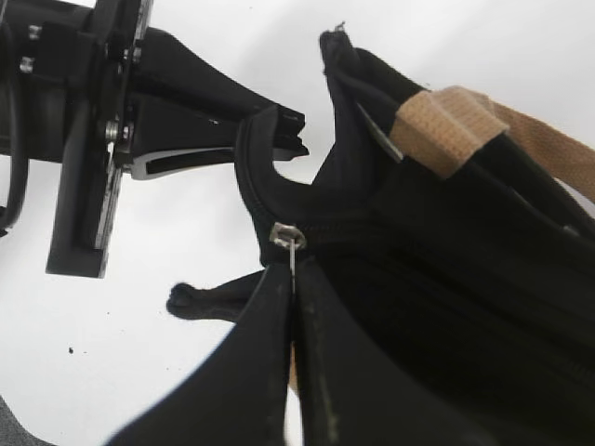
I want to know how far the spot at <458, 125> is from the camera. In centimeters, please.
It's 14.3 centimeters away.
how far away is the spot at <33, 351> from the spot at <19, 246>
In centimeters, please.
Straight line: 8.7 centimeters.
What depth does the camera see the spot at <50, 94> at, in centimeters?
17.4 centimeters, roughly.
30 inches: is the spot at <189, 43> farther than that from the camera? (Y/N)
N
